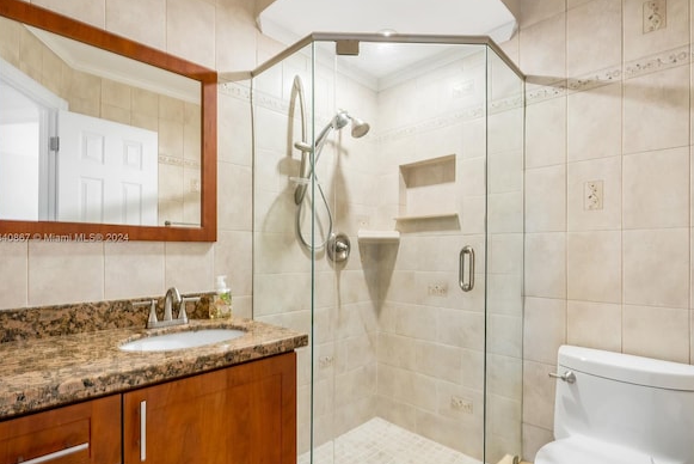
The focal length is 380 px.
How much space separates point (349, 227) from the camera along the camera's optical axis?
5.72 feet

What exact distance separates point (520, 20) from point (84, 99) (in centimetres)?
194

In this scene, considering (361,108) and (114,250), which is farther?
(361,108)

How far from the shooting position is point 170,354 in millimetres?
1046

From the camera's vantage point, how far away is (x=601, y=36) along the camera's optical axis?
1612mm

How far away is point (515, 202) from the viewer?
5.91 feet

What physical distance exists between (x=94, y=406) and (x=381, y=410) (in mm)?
1410

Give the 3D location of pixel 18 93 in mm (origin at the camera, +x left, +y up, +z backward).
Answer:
(1035, 434, -1231)

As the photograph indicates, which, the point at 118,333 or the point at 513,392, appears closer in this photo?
the point at 118,333

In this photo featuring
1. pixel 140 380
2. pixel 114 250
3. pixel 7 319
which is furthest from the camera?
pixel 114 250

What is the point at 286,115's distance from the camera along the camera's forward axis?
1.73 metres

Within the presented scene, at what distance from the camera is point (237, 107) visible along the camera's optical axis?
71.1 inches

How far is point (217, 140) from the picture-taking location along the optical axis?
5.67ft

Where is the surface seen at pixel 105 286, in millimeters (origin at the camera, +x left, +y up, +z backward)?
(876, -199, -1396)

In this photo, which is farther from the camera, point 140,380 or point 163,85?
point 163,85

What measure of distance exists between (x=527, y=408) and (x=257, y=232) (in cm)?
156

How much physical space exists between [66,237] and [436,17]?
1845mm

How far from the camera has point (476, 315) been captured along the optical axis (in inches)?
66.7

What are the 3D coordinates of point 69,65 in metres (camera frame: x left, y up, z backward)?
(0.96, 0.58, -1.35)

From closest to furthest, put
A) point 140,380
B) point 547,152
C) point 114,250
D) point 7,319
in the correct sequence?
point 140,380 < point 7,319 < point 114,250 < point 547,152

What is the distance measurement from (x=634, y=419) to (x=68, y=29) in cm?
245

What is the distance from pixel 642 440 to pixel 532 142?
1.30m

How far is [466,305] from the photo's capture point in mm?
1725
